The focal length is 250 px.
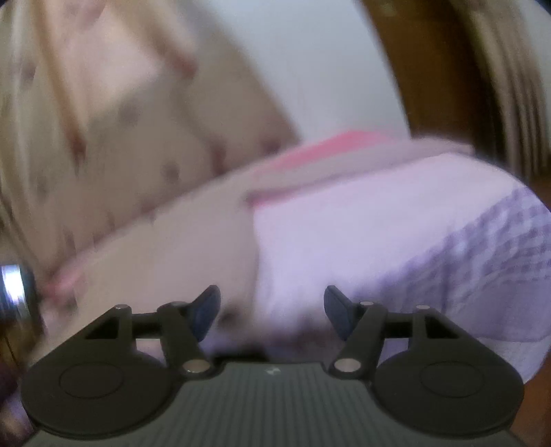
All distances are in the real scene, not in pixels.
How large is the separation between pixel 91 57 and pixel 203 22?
388 millimetres

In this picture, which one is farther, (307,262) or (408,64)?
(408,64)

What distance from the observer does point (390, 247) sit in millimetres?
203

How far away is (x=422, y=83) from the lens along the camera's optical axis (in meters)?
0.69

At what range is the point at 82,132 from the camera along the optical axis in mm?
602

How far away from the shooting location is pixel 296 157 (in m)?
0.62

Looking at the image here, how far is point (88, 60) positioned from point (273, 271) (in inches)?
34.88

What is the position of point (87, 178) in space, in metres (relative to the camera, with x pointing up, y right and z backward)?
(0.166, -0.609, -0.678)

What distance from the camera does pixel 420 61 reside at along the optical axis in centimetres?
65.6

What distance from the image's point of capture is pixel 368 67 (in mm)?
667

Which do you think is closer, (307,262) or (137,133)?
(307,262)

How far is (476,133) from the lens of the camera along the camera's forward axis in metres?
0.78

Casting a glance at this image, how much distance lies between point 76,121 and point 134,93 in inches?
8.44

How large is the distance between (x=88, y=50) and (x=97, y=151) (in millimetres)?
368

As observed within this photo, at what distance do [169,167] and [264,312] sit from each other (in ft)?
2.18

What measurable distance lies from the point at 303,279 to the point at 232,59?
674 mm

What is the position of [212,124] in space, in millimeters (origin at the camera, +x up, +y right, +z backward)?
(300, -173, -682)

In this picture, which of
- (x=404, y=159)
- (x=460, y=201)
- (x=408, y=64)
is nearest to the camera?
(x=460, y=201)

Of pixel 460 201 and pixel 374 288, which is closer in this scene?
pixel 374 288

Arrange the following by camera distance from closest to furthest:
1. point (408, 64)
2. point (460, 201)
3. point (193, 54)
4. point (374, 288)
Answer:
point (374, 288) < point (460, 201) < point (193, 54) < point (408, 64)

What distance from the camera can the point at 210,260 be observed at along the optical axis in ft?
1.03

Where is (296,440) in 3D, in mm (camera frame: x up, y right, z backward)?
(-38, 4, -34)

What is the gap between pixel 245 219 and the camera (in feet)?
1.27
